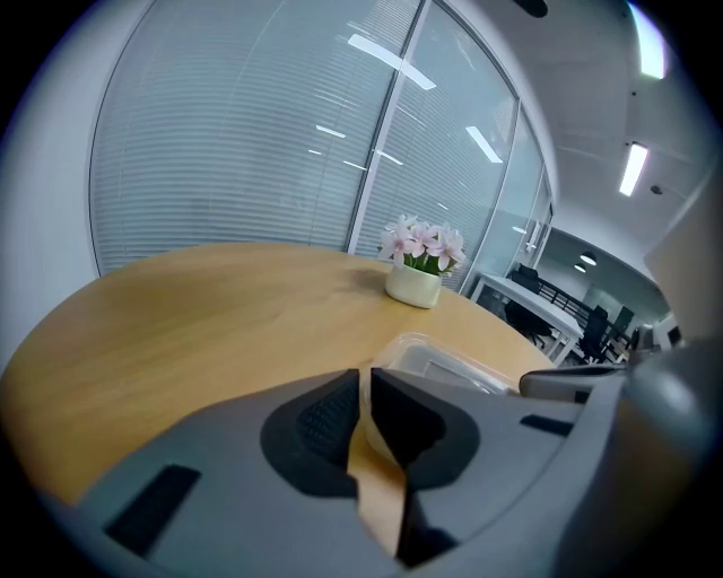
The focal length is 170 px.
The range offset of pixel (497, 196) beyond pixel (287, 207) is 498 mm.
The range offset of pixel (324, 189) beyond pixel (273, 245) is 76 mm.
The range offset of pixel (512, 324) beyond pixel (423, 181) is 1092 mm.
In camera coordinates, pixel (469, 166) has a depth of 779 mm.
